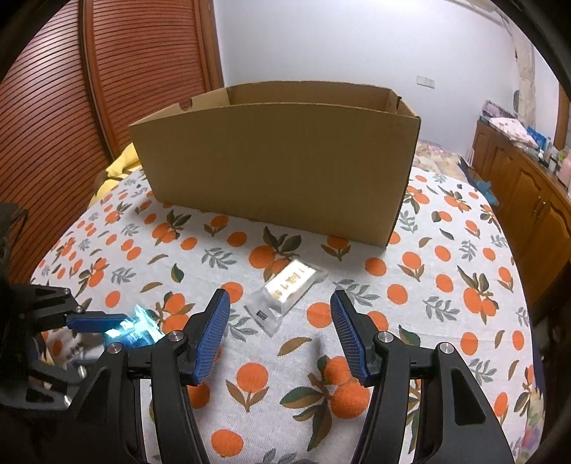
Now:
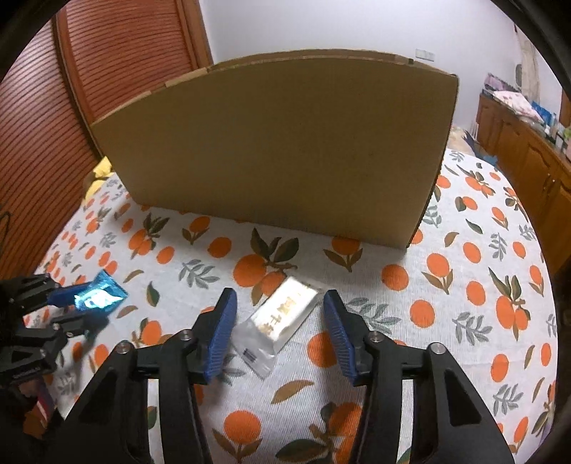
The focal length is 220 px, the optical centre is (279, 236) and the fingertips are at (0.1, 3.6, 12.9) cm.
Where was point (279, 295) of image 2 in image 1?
[286, 272]
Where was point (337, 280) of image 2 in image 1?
[330, 265]
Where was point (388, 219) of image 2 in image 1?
[369, 225]
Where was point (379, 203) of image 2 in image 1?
[362, 210]
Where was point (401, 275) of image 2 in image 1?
[380, 265]
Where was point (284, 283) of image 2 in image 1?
[290, 265]
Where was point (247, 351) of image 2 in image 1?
[260, 312]
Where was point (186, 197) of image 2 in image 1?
[204, 198]
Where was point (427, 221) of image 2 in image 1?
[405, 228]
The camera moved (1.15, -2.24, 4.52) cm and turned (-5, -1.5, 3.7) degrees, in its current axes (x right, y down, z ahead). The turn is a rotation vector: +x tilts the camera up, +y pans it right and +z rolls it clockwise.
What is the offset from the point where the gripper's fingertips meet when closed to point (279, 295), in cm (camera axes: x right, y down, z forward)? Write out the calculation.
Same point in image 1: (286, 272)
Lens distortion: small
Corrected for the turn = (286, 272) rotated by (5, 1.5, -3.7) degrees = (293, 252)
Shift in y = 252 - 295 = -43 px
Pixels from centre = 252 - 236 = 16 px
Depth = (focal length · move down - pixels from centre · move ahead) / shift = (220 · (-2.24) - 16 · 4.52) / (-43) = (-492.8 - 72.32) / (-43) = -565.12 / (-43) = 13.1 cm
Right of the camera = (x - centre x) · depth / focal length = (279 - 279) · 13.1 / 220 = 0.0 cm
Down from the camera = (y - centre y) · depth / focal length = (295 - 236) · 13.1 / 220 = 3.5 cm
From the fingertips = (right, down, depth) - fingertips = (0.0, 3.5, 13.1) - (0.1, 3.6, 12.9) = (-0.1, -0.1, 0.2) cm
Between the fingers? yes
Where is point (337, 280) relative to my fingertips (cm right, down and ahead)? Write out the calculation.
Same point in image 1: (330, 265)
Lens distortion: small
Corrected for the turn = (330, 265) rotated by (5, 1.5, -3.7) degrees = (337, 242)
Shift in y = 242 - 280 = -38 px
Pixels from centre = 242 - 236 = 6 px
Depth = (focal length · move down - pixels from centre · move ahead) / shift = (220 · (-2.24) - 6 · 4.52) / (-38) = (-492.8 - 27.12) / (-38) = -519.92 / (-38) = 13.7 cm
Right of the camera = (x - centre x) · depth / focal length = (337 - 279) · 13.7 / 220 = 3.6 cm
Down from the camera = (y - centre y) · depth / focal length = (280 - 236) · 13.7 / 220 = 2.7 cm
From the fingertips = (right, down, depth) - fingertips = (3.6, 2.7, 13.7) - (0.1, 3.6, 12.9) = (3.5, -0.9, 0.8) cm
Between the fingers? maybe
